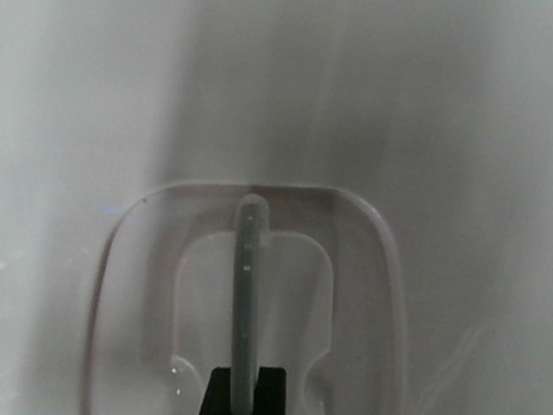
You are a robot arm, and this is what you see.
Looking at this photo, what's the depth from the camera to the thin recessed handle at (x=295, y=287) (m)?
0.202
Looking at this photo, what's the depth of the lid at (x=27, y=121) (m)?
0.178
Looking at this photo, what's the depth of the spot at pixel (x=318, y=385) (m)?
0.203
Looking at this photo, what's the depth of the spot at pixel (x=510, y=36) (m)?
0.194
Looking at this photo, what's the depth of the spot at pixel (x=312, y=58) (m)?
0.191
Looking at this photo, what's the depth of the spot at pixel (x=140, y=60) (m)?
0.181
